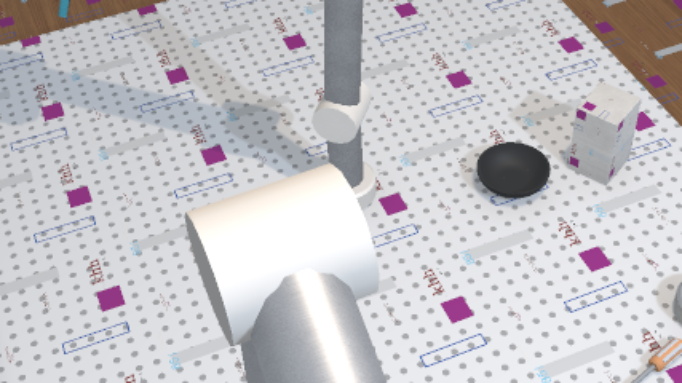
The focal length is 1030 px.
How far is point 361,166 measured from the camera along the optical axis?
58.84 inches

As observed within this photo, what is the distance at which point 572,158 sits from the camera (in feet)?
5.05

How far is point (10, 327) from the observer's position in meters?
1.41

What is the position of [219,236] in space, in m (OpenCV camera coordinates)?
(-0.059, 0.022, 0.501)

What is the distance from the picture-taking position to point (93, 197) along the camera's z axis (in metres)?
1.57

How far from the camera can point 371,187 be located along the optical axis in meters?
1.51

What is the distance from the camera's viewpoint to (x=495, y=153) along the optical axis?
61.42 inches

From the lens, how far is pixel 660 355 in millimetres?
1294

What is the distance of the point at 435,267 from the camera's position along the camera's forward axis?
1.44 m

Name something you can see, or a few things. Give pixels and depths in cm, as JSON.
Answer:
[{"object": "screwdriver", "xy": [655, 364], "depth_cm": 129.0}, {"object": "bowl", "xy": [513, 169], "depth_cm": 155.6}]

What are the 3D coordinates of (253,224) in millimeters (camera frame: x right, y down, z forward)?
(-43, 16, 506)
